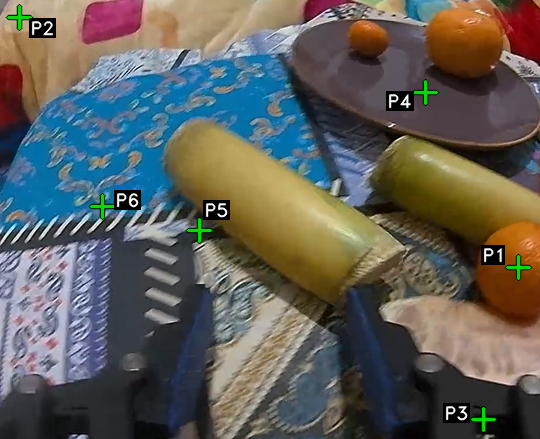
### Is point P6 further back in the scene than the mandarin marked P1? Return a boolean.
True

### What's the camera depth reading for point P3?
Roughly 6.1 centimetres

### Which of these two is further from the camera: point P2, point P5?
Point P2

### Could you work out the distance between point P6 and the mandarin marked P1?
Roughly 18.8 centimetres

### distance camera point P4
Roughly 23.4 centimetres

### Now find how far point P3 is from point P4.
Roughly 23.0 centimetres

